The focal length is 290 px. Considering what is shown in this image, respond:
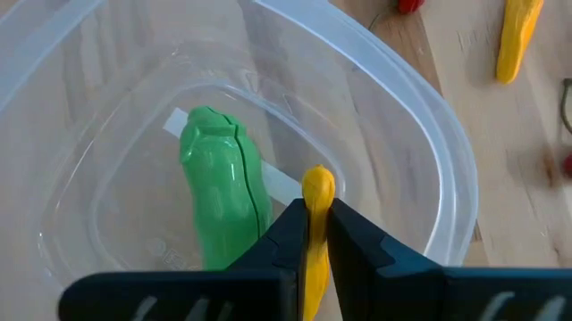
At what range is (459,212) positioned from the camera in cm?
13.4

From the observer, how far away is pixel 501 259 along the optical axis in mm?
132

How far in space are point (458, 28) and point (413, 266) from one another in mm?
132

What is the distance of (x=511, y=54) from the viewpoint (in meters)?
0.14

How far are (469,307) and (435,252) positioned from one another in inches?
4.20

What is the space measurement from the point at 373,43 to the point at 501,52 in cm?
6.2

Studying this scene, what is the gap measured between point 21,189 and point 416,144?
7.39 inches

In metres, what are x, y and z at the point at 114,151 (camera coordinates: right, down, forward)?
(-0.084, -0.005, 0.138)

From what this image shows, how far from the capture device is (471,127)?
5.42 inches

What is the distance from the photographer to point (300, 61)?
5.48 inches

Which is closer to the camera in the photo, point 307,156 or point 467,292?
point 467,292

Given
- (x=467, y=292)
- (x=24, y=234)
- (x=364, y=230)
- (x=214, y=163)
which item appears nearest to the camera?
(x=467, y=292)

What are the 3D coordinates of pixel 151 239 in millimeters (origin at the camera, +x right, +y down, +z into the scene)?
(-64, 36, 134)

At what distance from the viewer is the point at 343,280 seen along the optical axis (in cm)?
8.1

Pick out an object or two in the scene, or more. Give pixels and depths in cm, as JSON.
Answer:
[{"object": "green pepper", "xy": [220, 184], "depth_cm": 10.3}]

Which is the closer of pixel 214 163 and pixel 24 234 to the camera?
pixel 214 163

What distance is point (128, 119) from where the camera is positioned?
139mm

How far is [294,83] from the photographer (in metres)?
0.14
